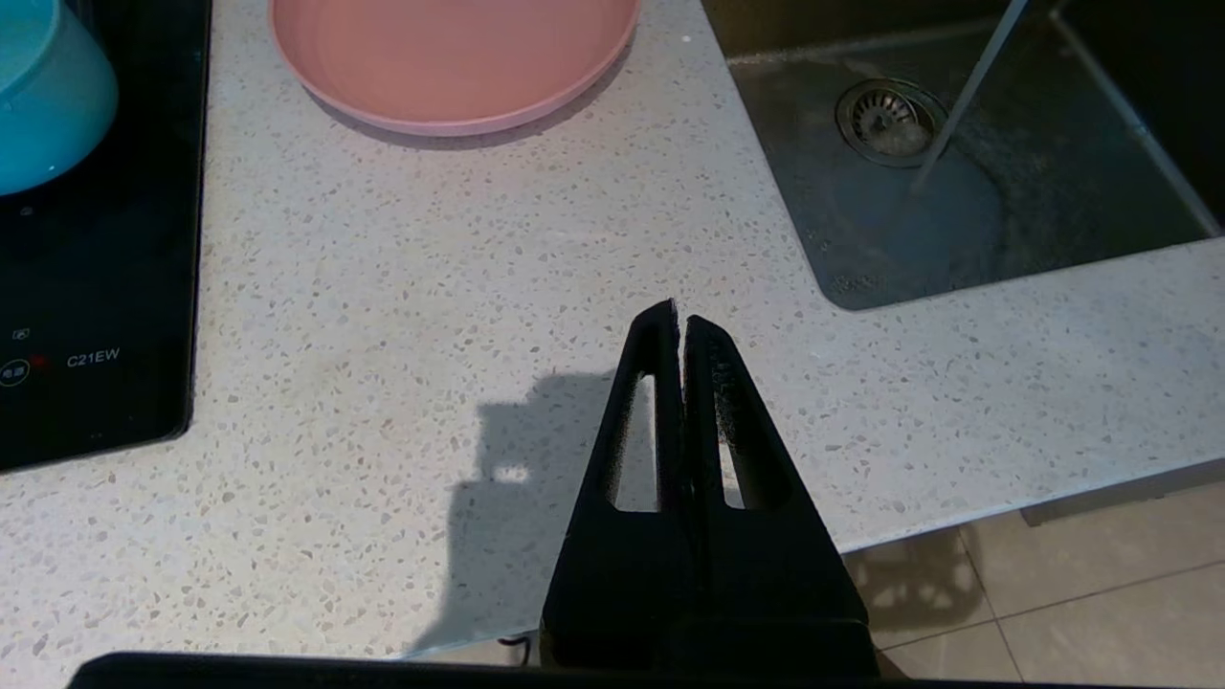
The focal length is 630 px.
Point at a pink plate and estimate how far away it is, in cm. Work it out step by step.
Pixel: (440, 68)
Edge pixels: (291, 67), (608, 67)
Span in pixels = 608 − 291 = 317 px
True span ≈ 15.9 cm
Distance from the camera = focal length × true span ÷ span in pixels = 630 × 15.9 ÷ 317 = 31.6 cm
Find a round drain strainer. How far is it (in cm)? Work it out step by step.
Pixel: (891, 116)
Edge pixels: (843, 95), (931, 144)
Span in pixels = √((931 − 843)² + (144 − 95)²) = 101 px
True span ≈ 10.2 cm
Distance from the camera = focal length × true span ÷ span in pixels = 630 × 10.2 ÷ 101 = 63.6 cm
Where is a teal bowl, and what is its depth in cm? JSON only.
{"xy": [57, 75], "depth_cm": 27.2}
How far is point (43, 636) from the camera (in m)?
0.231
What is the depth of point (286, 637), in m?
0.233
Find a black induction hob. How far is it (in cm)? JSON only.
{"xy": [100, 231], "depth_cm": 29.4}
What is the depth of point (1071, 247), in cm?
57.7
